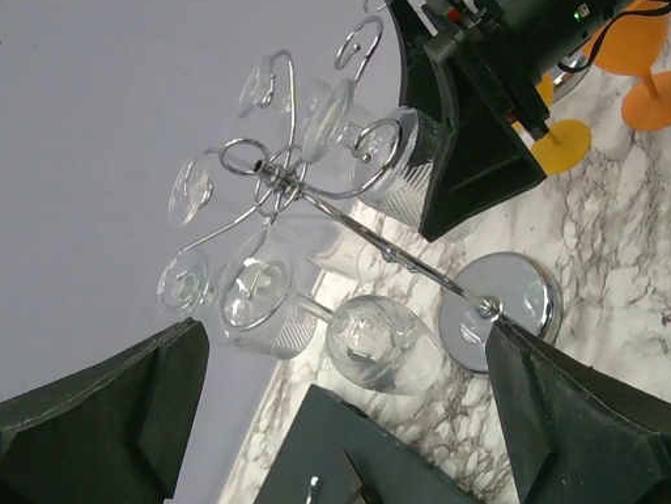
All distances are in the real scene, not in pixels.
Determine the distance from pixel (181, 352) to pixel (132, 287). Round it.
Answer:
0.59 m
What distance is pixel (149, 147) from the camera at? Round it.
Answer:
0.66 m
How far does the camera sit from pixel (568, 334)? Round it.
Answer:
0.50 m
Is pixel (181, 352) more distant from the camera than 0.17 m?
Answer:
nope
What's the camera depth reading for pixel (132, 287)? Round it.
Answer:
0.68 m
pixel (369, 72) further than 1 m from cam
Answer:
nope
